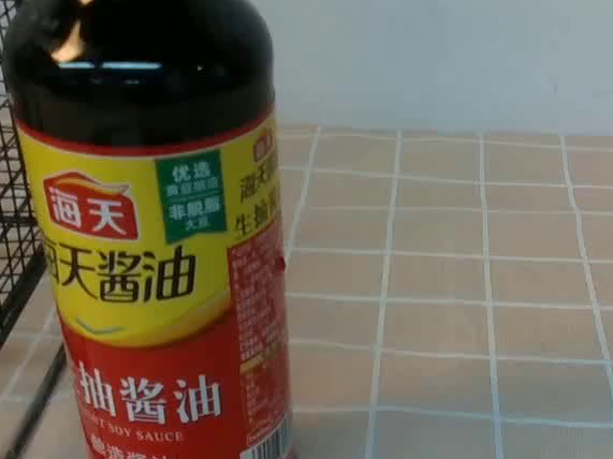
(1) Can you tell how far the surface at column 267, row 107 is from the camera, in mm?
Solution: 229mm
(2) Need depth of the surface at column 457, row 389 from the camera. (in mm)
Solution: 389mm
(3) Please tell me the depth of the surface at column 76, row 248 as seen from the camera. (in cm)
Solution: 22.6cm
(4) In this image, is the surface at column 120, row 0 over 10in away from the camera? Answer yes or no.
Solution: no
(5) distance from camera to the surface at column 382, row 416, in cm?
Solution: 37.6cm
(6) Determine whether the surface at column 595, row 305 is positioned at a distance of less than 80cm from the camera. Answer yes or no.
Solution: yes
